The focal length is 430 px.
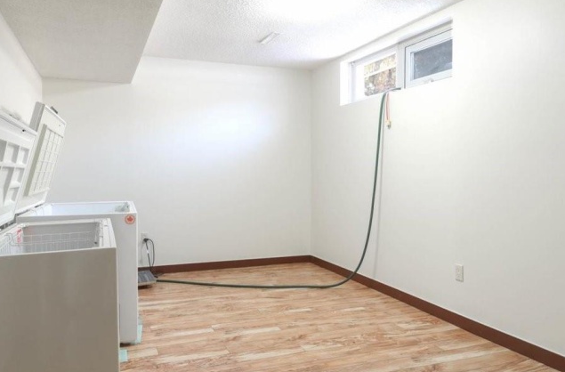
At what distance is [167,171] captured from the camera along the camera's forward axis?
467cm

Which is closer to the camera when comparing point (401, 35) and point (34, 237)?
point (34, 237)

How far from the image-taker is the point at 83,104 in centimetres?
436

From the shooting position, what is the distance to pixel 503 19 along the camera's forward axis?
280 cm

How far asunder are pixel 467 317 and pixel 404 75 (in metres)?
2.04

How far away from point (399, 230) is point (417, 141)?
0.78 m

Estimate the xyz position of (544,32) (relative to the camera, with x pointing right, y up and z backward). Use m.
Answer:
(1.50, 0.88, -2.54)

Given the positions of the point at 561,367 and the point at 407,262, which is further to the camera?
the point at 407,262

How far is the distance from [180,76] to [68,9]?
230 centimetres

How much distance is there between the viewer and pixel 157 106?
462 centimetres

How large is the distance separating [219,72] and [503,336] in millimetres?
3706

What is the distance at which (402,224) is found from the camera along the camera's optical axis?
12.2 ft

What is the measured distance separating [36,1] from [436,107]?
2.71m

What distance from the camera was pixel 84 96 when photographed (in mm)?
4358

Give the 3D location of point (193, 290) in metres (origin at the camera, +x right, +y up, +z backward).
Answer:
(-0.84, -0.99, -4.06)

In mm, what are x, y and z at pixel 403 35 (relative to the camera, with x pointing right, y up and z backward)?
(1006, 1254, -3663)

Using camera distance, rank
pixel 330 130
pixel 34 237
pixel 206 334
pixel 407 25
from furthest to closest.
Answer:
pixel 330 130 → pixel 407 25 → pixel 206 334 → pixel 34 237

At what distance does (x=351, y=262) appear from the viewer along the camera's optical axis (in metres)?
4.45

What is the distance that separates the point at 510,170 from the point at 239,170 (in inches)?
116

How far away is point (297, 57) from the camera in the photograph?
4609 millimetres

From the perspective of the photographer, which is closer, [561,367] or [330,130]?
[561,367]

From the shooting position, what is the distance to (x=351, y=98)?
4.63 metres

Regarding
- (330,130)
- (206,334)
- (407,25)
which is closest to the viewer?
(206,334)
